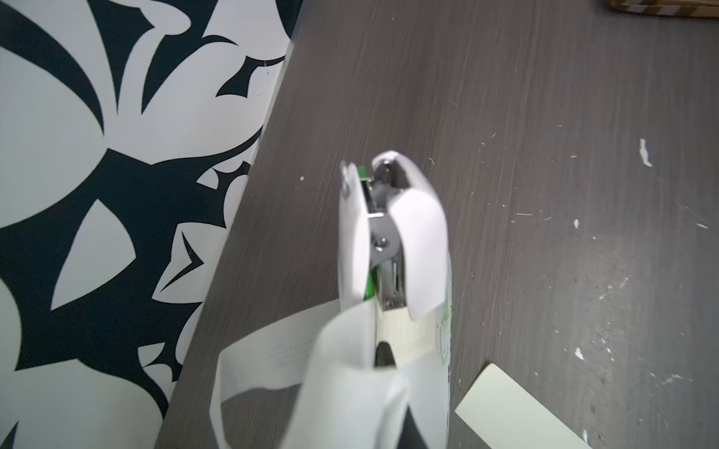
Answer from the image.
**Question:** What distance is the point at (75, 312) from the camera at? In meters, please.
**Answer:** 0.284

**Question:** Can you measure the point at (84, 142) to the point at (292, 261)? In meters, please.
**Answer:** 0.263

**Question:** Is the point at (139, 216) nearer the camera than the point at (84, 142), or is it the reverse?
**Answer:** point at (84, 142)

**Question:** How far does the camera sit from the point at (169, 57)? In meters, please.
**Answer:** 0.329

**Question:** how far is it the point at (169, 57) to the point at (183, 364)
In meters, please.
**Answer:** 0.428

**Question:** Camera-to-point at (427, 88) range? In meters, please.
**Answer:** 0.393

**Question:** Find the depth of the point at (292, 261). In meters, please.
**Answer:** 0.387

